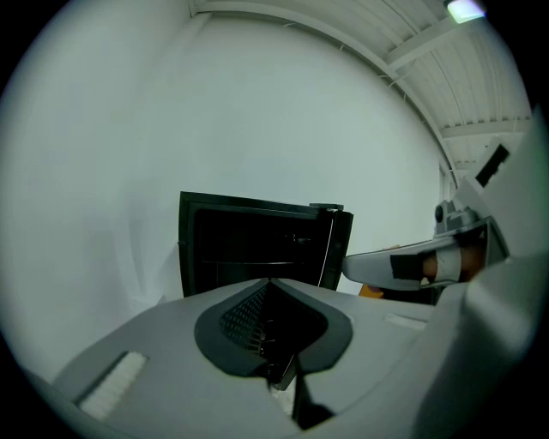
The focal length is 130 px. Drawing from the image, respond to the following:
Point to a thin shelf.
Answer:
(249, 263)

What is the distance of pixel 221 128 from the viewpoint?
56.2 centimetres

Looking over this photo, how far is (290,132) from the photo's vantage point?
650 mm

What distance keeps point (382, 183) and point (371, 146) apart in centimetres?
31.8

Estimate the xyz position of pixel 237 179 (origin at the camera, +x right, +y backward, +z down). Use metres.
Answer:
(-0.182, -0.621, -0.194)

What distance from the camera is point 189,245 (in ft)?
0.82

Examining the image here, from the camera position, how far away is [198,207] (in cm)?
24.6

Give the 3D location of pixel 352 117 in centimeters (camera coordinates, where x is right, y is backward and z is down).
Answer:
(58.8, -73.3, -75.9)

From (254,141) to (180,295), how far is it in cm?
99.1

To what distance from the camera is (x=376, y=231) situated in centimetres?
89.8

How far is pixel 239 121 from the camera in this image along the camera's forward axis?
0.58 meters

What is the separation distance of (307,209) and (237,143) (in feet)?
1.72

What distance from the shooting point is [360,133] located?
2.505 feet

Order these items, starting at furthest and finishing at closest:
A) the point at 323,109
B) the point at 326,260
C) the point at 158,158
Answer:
1. the point at 323,109
2. the point at 158,158
3. the point at 326,260

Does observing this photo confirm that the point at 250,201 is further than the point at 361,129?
No

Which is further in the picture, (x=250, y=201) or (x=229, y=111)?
(x=229, y=111)

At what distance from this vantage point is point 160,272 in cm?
57.0

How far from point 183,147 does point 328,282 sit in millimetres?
831
